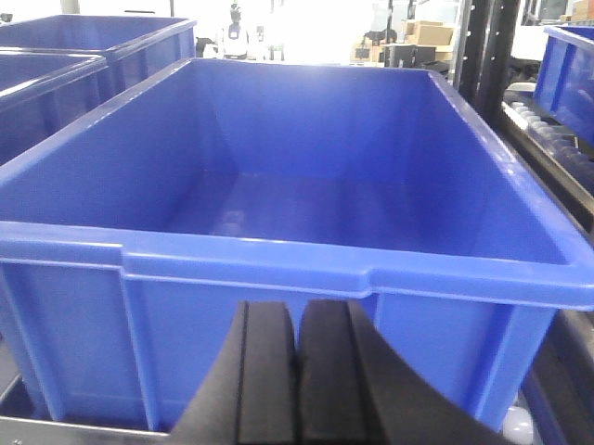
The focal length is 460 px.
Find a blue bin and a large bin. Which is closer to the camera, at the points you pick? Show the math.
Blue bin: pixel (563, 92), depth ~ 95.8 cm
Large bin: pixel (48, 90), depth ~ 53.0 cm
Compare the depths: 53.0 < 95.8
Closer to the camera: large bin
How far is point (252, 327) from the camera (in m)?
0.097
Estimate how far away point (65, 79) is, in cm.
56.0
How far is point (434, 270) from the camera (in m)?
0.229
